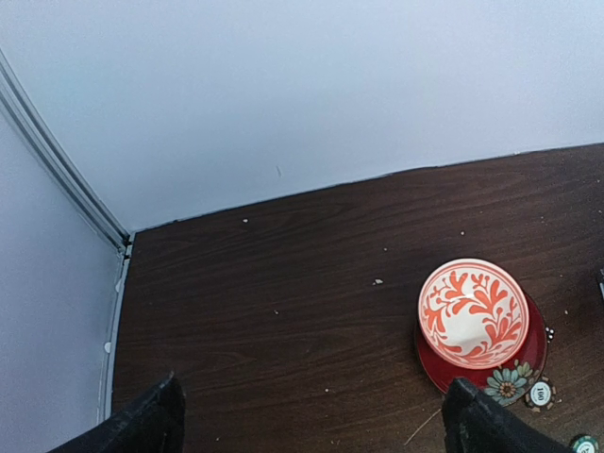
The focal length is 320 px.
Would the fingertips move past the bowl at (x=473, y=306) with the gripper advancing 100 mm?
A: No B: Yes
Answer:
A
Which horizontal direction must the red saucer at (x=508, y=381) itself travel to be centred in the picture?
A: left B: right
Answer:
A
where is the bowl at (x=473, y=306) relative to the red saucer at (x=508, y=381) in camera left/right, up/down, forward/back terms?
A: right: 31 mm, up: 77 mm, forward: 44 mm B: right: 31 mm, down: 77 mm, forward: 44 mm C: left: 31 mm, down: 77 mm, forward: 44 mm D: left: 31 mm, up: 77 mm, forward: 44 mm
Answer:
D
